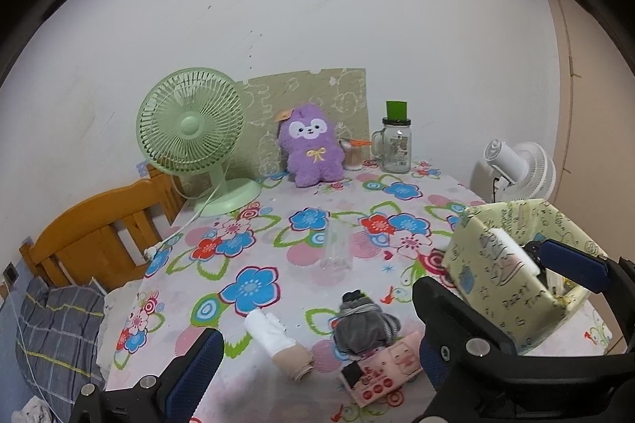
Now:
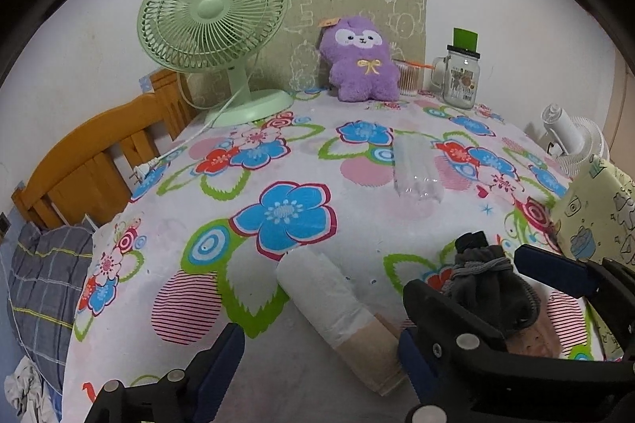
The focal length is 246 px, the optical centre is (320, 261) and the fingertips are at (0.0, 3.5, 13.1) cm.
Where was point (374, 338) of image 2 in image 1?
[292, 353]
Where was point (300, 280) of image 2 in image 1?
[256, 327]
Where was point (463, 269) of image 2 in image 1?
[341, 314]
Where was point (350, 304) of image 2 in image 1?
[281, 337]
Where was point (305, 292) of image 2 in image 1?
[259, 333]
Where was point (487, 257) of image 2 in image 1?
[355, 305]
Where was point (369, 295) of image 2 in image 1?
[294, 332]
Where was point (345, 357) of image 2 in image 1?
[277, 363]
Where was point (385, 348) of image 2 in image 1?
[298, 357]
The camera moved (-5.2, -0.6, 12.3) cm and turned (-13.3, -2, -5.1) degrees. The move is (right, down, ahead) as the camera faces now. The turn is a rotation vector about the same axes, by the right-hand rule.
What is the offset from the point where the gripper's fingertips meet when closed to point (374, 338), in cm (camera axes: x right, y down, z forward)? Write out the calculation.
Match in image 1: (292, 353)
Lens distortion: too large to triangulate
Depth ≈ 11.7 cm
Right of the camera ≈ 2.7 cm
Down from the camera ≈ 3.9 cm
From the fingertips = (right, down, depth) − fingertips = (2.7, 3.9, 11.7) − (0.0, 3.5, 13.1) = (2.7, 0.4, -1.4) cm
If I closed now, would that point be between the fingertips? maybe
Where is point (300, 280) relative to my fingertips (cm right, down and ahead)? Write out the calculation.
Match in image 1: (256, 327)
Lens distortion: too large to triangulate
Depth ≈ 13.9 cm
Right of the camera = (x − centre x) × depth / focal length = (300 − 320) × 13.9 / 246 = -1.1 cm
Down from the camera = (y − centre y) × depth / focal length = (280 − 261) × 13.9 / 246 = 1.1 cm
From the fingertips = (right, down, depth) − fingertips = (-1.1, 1.1, 13.9) − (0.0, 3.5, 13.1) = (-1.1, -2.4, 0.8) cm
If I closed now, would that point be between the fingertips? no
